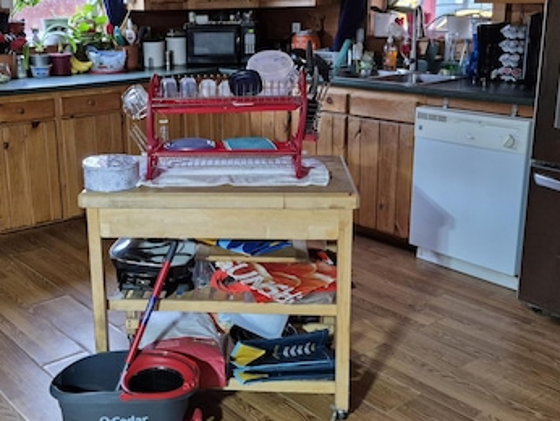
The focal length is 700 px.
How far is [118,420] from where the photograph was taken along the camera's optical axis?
197 cm

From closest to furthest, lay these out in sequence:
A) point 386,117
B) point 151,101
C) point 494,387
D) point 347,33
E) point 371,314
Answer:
point 151,101, point 494,387, point 371,314, point 386,117, point 347,33

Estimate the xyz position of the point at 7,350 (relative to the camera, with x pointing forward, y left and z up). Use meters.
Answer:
(2.70, 1.09, -0.56)

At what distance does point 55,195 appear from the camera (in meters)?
4.01

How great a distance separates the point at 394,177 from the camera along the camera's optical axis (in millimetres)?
3757

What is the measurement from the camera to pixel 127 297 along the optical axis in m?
2.22

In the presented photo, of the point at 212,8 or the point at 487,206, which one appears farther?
the point at 212,8

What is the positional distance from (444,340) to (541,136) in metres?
0.91

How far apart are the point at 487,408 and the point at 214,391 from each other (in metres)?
0.91

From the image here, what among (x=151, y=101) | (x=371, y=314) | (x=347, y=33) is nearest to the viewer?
(x=151, y=101)

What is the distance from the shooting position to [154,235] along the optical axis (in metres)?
2.08

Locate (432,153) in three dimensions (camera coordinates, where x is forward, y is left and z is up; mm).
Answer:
(3505, -737, 283)

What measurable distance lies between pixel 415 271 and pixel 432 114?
30.9 inches

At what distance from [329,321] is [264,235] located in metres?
0.59

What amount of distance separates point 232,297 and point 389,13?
2715 mm

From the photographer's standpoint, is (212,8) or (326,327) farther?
(212,8)

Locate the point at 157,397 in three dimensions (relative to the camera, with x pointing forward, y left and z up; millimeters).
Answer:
(1937, 341, -520)

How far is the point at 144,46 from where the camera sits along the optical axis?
4.60m

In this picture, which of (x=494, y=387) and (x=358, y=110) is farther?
(x=358, y=110)

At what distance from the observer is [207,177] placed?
2.15m

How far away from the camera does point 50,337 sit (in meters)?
2.81

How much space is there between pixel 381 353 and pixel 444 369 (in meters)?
0.24

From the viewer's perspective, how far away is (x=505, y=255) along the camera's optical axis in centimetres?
334
